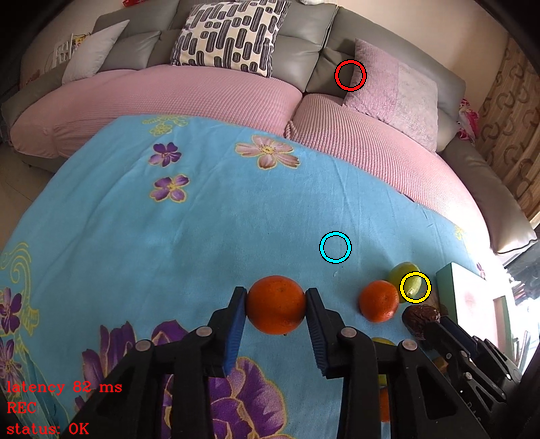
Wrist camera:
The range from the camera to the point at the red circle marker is 586 mm.
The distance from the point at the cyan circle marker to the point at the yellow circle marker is 98 mm.
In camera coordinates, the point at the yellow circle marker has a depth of 172 mm.
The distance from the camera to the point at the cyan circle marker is 206 mm.
